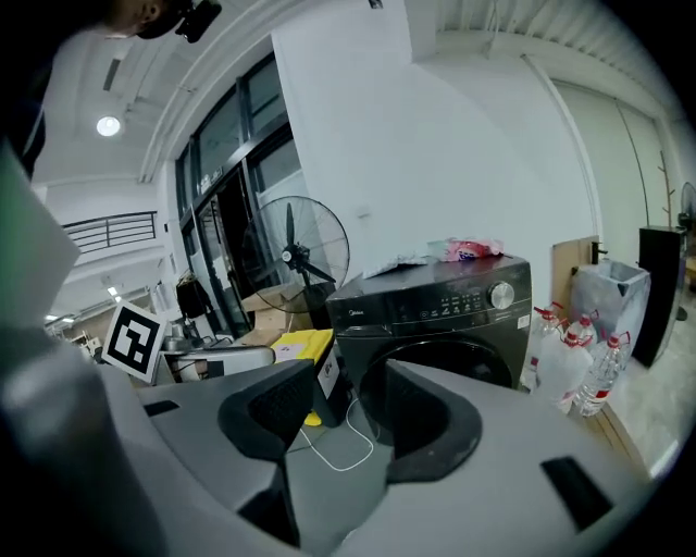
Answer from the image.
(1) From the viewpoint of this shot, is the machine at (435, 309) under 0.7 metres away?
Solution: yes
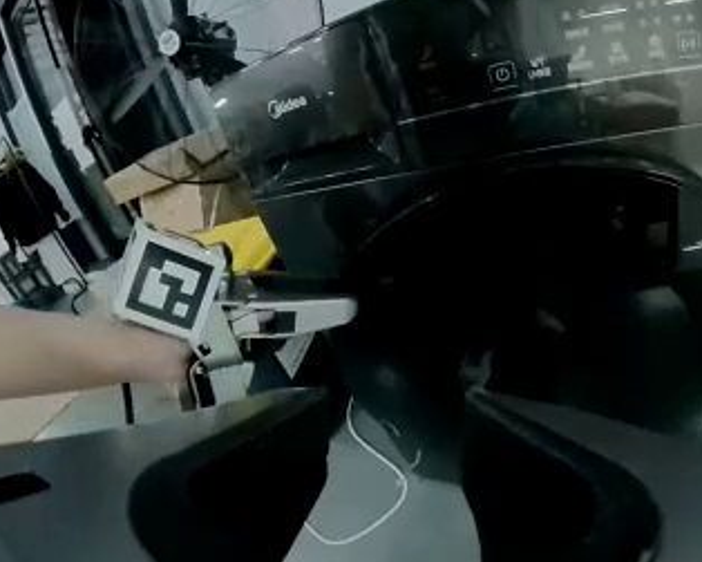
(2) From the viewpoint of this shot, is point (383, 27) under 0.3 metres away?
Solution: yes
